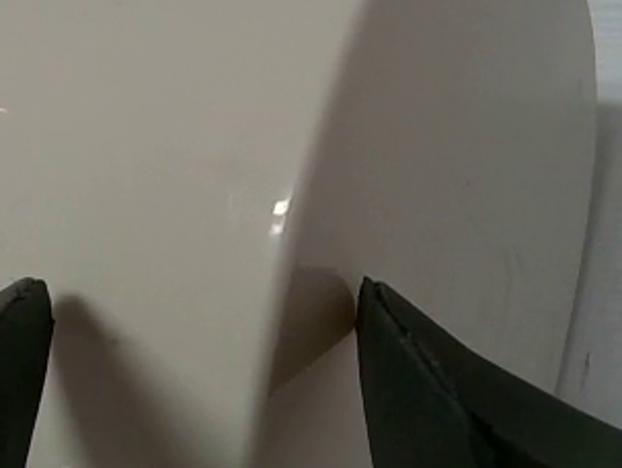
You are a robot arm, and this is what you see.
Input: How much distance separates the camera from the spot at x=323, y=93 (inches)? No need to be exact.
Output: About 5 in.
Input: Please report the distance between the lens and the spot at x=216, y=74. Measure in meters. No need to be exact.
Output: About 0.14 m.
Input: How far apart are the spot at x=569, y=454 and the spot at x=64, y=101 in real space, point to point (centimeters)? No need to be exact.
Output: About 12 cm.
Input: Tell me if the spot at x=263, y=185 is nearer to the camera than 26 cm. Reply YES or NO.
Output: YES.
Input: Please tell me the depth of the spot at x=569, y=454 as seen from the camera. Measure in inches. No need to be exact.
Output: About 3 in.
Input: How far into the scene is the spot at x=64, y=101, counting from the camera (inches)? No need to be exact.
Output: About 6 in.
